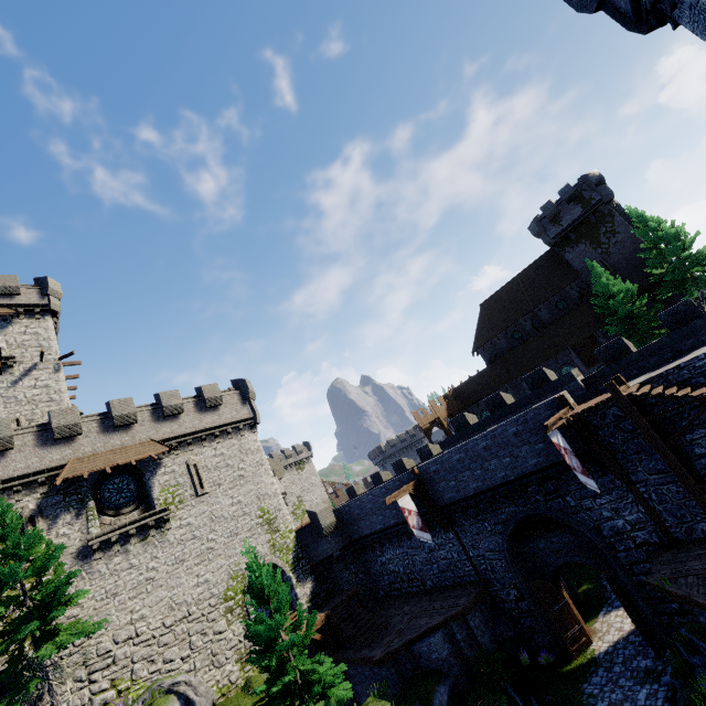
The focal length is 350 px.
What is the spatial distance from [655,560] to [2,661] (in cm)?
2796

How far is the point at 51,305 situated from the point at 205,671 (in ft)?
97.5

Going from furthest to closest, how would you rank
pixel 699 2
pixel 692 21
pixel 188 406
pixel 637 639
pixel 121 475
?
pixel 188 406
pixel 121 475
pixel 637 639
pixel 692 21
pixel 699 2

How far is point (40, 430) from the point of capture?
20594mm

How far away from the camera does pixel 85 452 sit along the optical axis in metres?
21.3

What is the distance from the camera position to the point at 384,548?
2536 centimetres

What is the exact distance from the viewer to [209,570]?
2189 cm

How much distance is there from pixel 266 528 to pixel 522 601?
16.5 meters

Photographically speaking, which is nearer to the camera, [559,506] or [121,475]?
[559,506]

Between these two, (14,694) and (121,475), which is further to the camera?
(121,475)

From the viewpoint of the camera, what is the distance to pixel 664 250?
95.2 feet

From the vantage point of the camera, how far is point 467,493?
19.9m

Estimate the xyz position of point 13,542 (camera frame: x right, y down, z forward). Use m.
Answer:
(-14.30, 7.98, 14.88)

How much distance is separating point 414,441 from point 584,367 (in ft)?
148

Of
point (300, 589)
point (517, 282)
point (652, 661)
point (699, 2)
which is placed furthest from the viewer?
point (517, 282)

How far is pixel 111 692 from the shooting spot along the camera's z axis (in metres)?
16.4

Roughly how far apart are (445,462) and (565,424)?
8530 millimetres

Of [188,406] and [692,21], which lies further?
[188,406]

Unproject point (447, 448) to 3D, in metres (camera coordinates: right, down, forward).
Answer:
(6.58, 6.65, 24.61)

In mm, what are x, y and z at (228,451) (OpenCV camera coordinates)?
(-9404, 7482, 26750)

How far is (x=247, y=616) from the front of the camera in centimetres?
2173

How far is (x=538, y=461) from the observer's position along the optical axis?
55.9 ft

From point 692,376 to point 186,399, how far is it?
2882 centimetres
